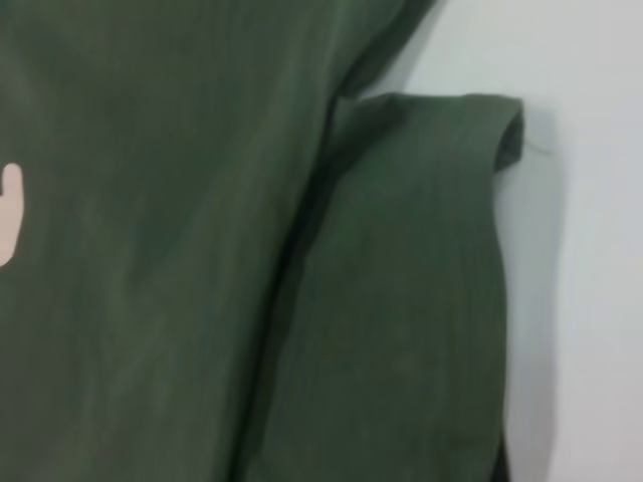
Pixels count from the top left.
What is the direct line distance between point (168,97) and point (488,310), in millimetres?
166
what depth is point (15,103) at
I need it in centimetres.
29.6
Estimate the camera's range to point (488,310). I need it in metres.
0.214
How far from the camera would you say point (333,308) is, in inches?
9.0
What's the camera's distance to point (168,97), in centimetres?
27.3
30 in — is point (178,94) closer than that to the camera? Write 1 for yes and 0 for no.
1
